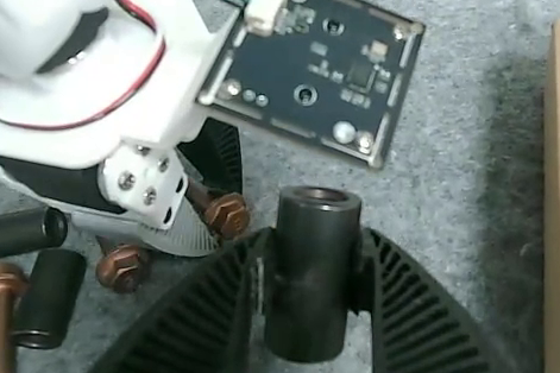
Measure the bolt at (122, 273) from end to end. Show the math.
Actual size ~ 1.7 cm
Edge pixels: (122, 292), (123, 245)
Size in pixels = sqrt((123 - 122)**2 + (292 - 245)**2) = 47 px
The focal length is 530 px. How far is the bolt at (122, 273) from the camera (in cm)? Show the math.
Distance = focal length * actual size / size in pixels = 530 * 1.7 / 47 = 19.2 cm
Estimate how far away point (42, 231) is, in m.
0.21
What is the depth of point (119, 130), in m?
0.14
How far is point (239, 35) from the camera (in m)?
0.14
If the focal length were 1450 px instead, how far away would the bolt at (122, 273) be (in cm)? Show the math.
Distance = focal length * actual size / size in pixels = 1450 * 1.7 / 47 = 52.4 cm
